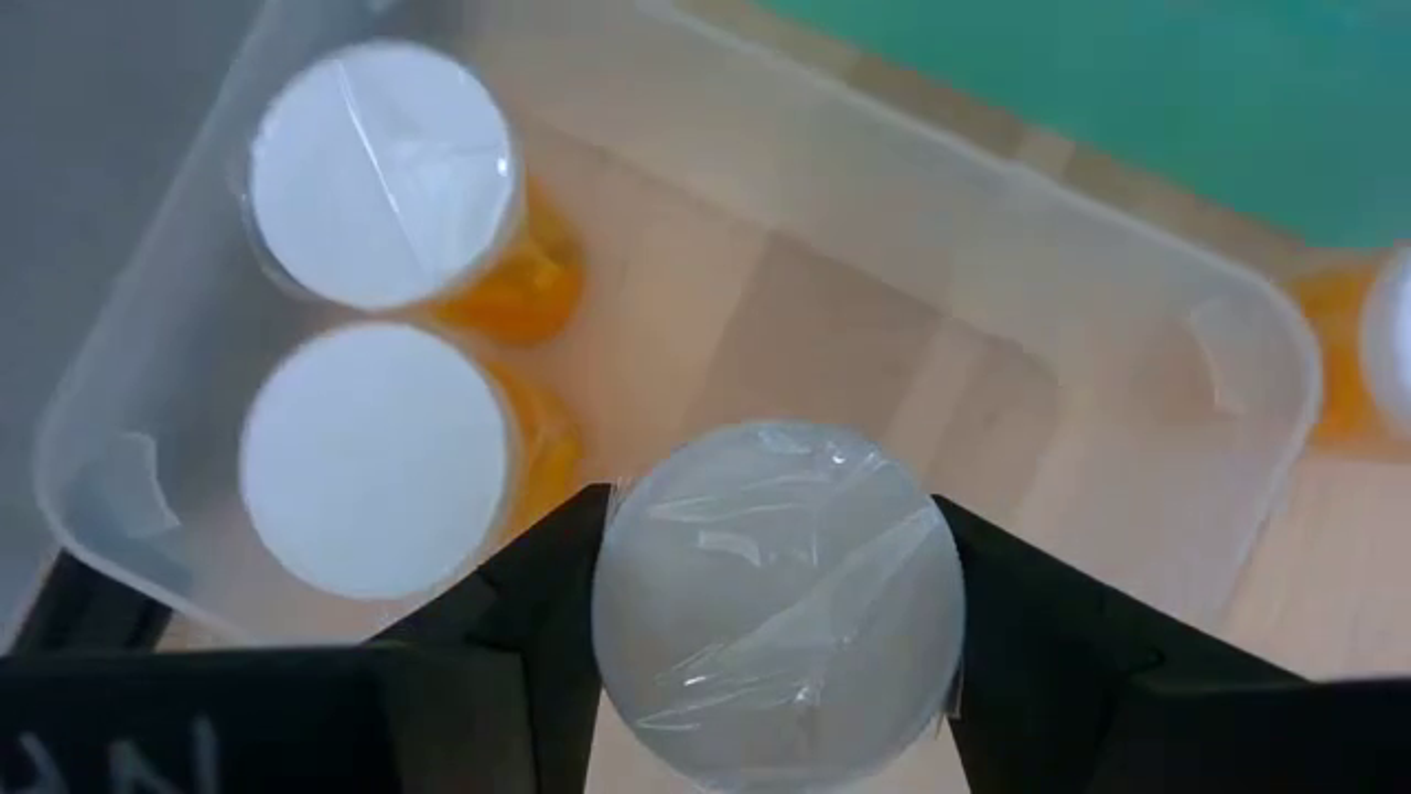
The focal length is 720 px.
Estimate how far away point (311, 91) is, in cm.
12.0
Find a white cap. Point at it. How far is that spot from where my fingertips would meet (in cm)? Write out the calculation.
Where the fingertips would meet: at (778, 528), depth ≈ 11.0 cm
White cap: at (375, 444), depth ≈ 11.6 cm
Forward = object depth - fingertip depth = 11.6 - 11.0 = 0.6 cm
Right of the fingertips ≈ -6.5 cm
Down from the fingertips ≈ -1.2 cm
Distance = √(forward² + right² + down²) = √(0.6² + (-6.5)² + (-1.2)²) = 6.6 cm
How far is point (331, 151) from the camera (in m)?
0.120
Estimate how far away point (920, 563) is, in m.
0.079
